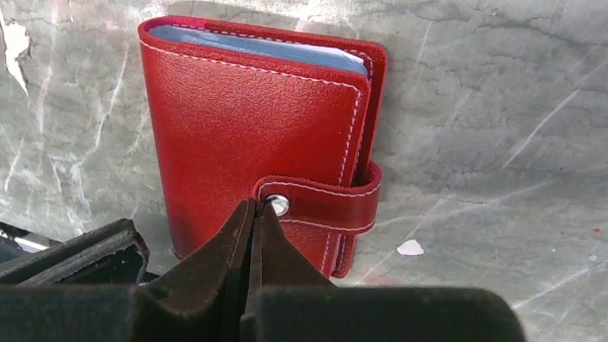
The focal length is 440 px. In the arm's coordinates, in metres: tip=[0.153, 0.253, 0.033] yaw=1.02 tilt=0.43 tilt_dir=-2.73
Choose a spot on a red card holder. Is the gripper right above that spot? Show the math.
Red card holder: at (260, 136)
Spot straight below the gripper: (280, 166)
Error right in the picture: about -0.002 m
Error up in the picture: about 0.024 m
Picture right, in the arm's axes = (cos(yaw), sin(yaw)) = (cos(1.02), sin(1.02)) = (0.523, 0.852)
Picture up, in the arm's axes = (-sin(yaw), cos(yaw)) = (-0.852, 0.523)
Move = error right * picture right + error up * picture up = -0.002 * (0.523, 0.852) + 0.024 * (-0.852, 0.523) = (-0.021, 0.011) m
Target = tip + move = (0.153, 0.253) + (-0.021, 0.011) = (0.132, 0.264) m
Distance to move = sqrt((-0.021)^2 + 0.011^2) = 0.024 m
Lined up (within 0.02 m)? 0.024 >= 0.02, so no
